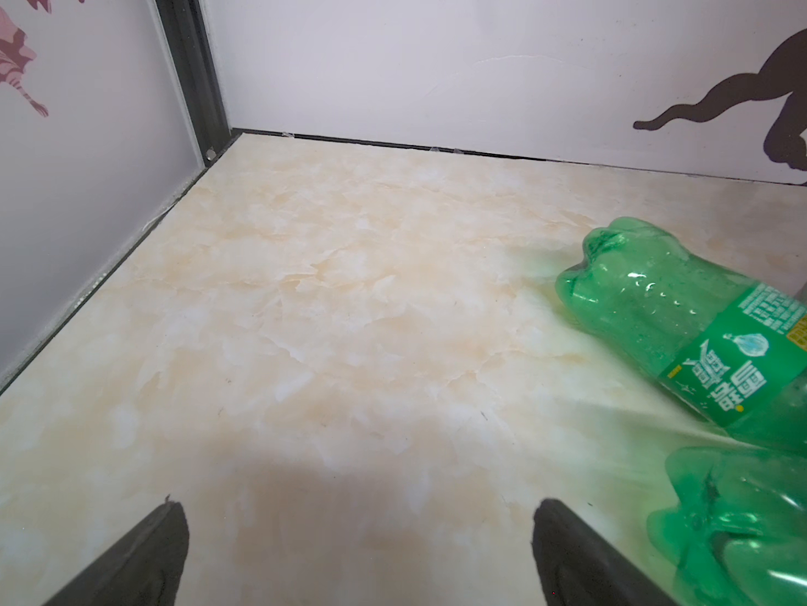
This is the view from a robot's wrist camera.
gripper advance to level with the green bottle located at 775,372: 0.06 m.
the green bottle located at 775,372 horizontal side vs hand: Right.
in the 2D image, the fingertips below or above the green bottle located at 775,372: Below.
